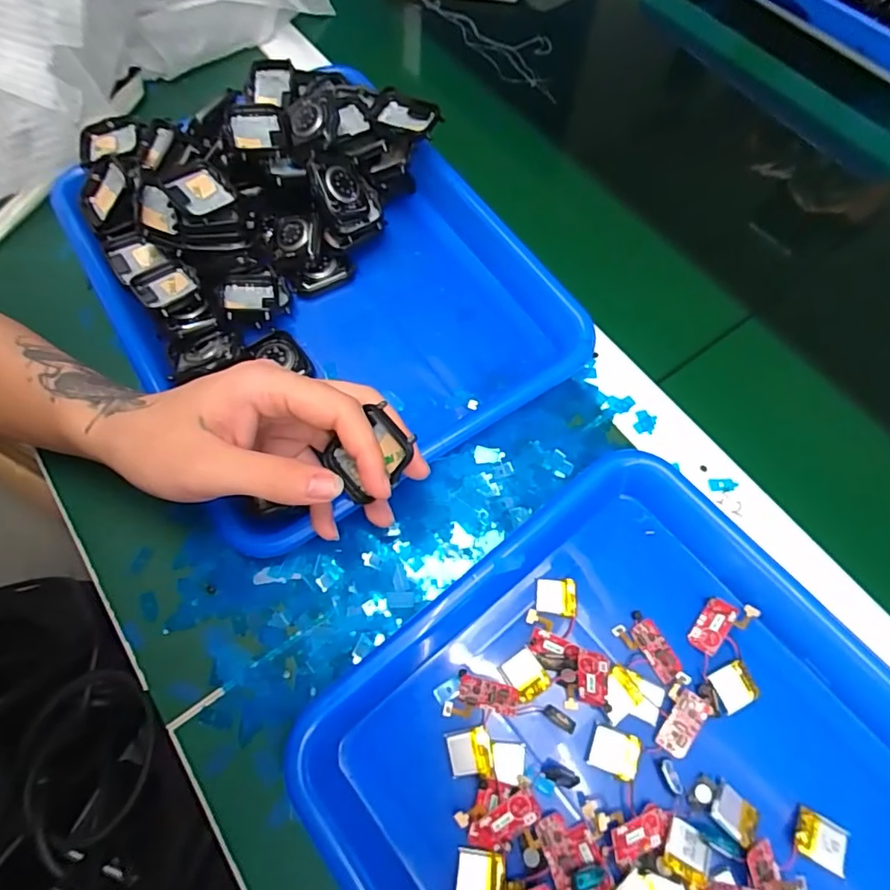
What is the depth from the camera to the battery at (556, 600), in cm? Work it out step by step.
Edges: (535, 598), (576, 598)
True size across the line of sight ≈ 2.2 cm
Apparent size = 576 − 535 = 41 px
Focal length ≈ 530 px
Depth = focal length × true size ÷ apparent size = 530 × 2.2 ÷ 41 = 28.4 cm
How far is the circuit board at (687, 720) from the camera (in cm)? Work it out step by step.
Edges: (700, 695), (662, 751)
True size across the line of sight ≈ 3.3 cm
Apparent size = √((700 − 662)² + (751 − 695)²) = 68 px
Depth = focal length × true size ÷ apparent size = 530 × 3.3 ÷ 68 = 25.7 cm
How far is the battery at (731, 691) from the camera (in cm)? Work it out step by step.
Edges: (721, 666), (743, 708)
True size across the line of sight ≈ 2.5 cm
Apparent size = √((743 − 721)² + (708 − 666)²) = 47 px
Depth = focal length × true size ÷ apparent size = 530 × 2.5 ÷ 47 = 28.2 cm
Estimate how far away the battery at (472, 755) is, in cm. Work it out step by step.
Edges: (481, 725), (481, 777)
True size across the line of sight ≈ 2.5 cm
Apparent size = 777 − 725 = 52 px
Depth = focal length × true size ÷ apparent size = 530 × 2.5 ÷ 52 = 25.5 cm
